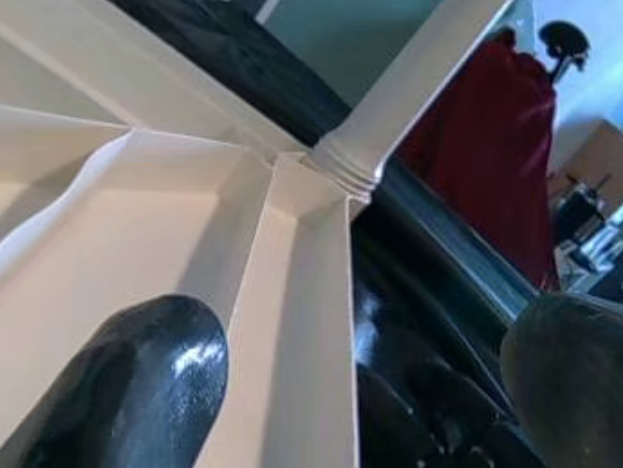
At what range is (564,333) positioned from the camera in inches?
3.50

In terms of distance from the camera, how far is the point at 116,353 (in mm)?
77

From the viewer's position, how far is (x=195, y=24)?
2.808 ft

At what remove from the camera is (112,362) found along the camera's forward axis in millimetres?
75

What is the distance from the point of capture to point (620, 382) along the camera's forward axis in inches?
2.89

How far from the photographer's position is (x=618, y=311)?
86 mm

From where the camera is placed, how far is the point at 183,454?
0.083 m
